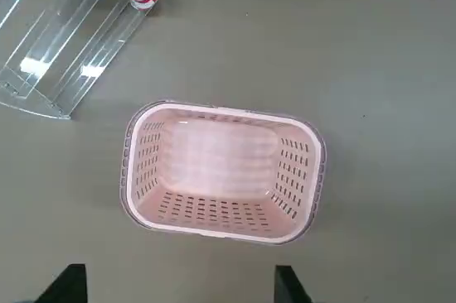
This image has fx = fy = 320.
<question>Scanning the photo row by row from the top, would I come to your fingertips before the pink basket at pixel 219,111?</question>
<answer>No</answer>
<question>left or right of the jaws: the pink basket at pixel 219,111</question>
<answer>Right</answer>
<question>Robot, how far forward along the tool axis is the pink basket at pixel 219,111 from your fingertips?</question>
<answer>Around 33 cm</answer>
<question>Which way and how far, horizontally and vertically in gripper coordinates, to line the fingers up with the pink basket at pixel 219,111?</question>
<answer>Right by 3 cm, then up by 9 cm</answer>
